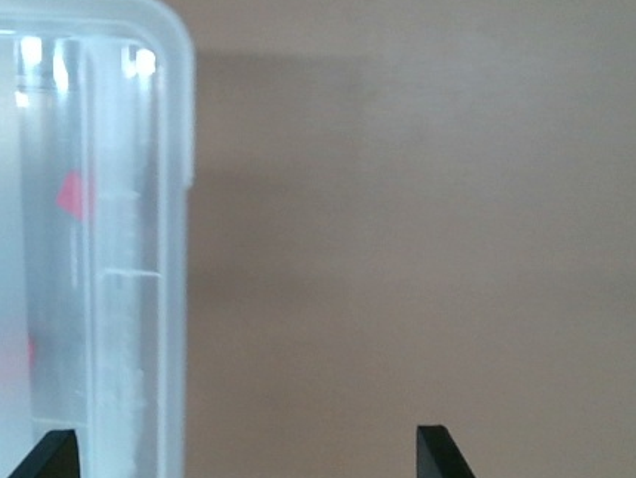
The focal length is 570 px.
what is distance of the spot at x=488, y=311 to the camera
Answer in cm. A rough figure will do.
52 centimetres
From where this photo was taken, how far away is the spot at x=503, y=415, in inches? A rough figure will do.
21 inches
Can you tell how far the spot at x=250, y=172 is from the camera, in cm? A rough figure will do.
48 centimetres
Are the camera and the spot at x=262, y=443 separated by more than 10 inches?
Yes
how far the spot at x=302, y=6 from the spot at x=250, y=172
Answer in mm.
141 millimetres
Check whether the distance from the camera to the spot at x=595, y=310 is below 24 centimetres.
No
